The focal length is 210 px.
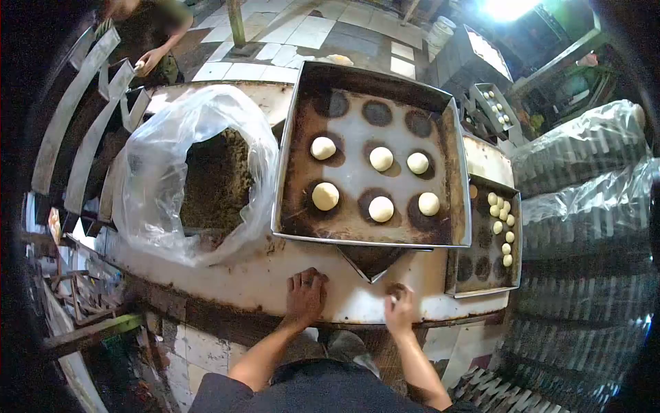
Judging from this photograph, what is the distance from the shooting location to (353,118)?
0.467 meters

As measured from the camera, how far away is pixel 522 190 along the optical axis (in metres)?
1.586

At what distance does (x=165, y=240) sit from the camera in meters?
0.277

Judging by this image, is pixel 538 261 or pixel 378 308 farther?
pixel 538 261

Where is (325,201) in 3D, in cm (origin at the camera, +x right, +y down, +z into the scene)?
(-3.5, -3.1, 39.8)

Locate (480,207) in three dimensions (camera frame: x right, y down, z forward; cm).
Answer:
(52.4, -4.0, 68.4)

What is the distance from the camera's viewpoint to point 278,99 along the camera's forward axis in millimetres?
598

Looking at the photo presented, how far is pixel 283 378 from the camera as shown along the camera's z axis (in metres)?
0.515

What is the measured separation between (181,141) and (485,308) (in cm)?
103.0

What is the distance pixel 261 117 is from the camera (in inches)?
11.11

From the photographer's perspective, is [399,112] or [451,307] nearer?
[399,112]

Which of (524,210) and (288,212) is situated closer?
(288,212)

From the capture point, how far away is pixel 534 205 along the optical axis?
52.48 inches

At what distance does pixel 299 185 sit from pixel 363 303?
377 millimetres

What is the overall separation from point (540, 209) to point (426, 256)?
1.651m

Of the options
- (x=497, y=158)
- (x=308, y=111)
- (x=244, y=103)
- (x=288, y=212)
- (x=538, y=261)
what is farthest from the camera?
(x=538, y=261)

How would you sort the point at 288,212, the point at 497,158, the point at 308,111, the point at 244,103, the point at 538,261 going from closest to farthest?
the point at 244,103, the point at 288,212, the point at 308,111, the point at 497,158, the point at 538,261

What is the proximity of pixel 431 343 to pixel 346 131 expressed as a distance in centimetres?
186.2

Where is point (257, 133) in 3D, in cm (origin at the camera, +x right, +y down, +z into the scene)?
(-13.6, -13.4, 29.5)

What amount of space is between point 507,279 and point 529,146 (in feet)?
5.777

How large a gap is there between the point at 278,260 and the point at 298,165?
0.848ft

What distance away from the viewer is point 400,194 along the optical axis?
46.2 cm

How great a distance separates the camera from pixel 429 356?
4.906 feet
